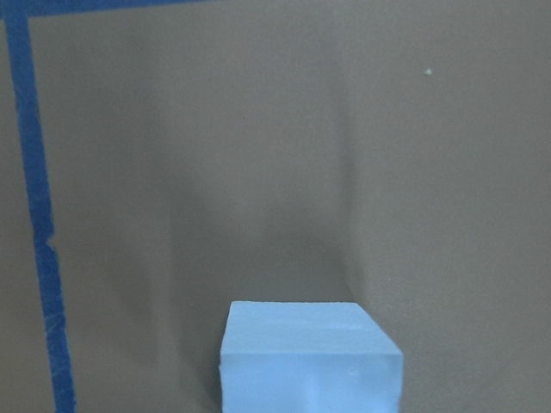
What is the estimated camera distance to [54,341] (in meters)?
0.183

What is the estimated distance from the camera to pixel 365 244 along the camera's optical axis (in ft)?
0.620

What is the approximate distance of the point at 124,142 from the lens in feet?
0.589

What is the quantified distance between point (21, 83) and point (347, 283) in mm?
173

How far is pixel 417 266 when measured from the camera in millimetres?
191

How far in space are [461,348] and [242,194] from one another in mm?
130

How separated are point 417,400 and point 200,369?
0.107m

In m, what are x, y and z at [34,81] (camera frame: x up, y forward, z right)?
(0.056, 0.176, -0.106)

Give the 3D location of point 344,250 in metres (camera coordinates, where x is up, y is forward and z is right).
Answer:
(-0.020, 0.189, 0.033)

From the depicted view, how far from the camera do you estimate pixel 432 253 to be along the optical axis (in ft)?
0.627

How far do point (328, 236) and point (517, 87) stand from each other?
0.114 m

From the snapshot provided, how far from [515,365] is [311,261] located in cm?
11.5

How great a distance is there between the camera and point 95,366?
0.607 ft

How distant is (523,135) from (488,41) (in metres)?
0.047

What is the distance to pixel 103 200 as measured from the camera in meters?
0.181

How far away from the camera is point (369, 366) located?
0.132 metres

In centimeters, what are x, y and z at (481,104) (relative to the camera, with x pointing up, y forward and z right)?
(4.9, 18.8, 9.7)

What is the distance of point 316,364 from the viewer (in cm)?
13.1
